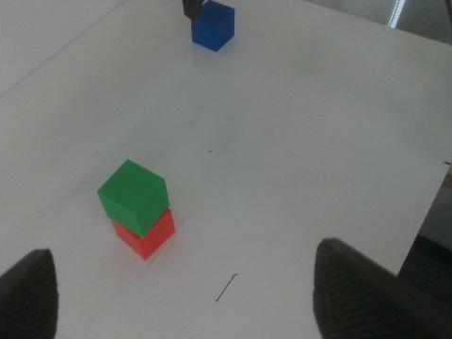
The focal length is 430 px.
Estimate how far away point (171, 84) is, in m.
0.717
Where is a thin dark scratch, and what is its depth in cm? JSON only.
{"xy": [235, 273], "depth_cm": 47.8}
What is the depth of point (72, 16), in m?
0.740
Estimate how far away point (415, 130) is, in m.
0.567
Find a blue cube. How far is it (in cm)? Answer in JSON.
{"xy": [213, 27], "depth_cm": 70.3}
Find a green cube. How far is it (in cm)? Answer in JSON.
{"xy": [133, 194], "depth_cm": 42.0}
